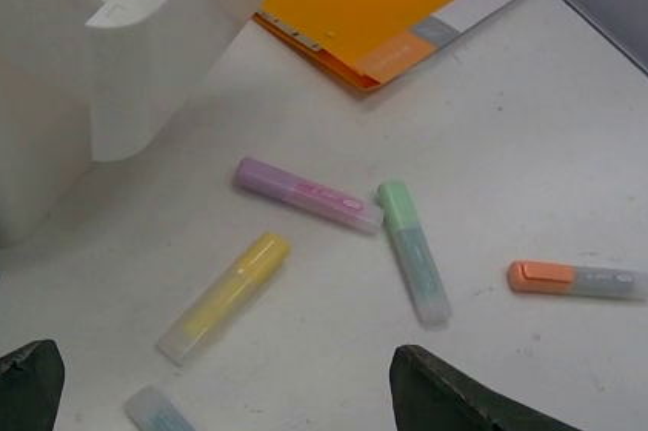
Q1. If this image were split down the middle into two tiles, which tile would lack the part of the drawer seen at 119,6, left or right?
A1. right

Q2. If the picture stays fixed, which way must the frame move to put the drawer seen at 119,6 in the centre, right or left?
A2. left

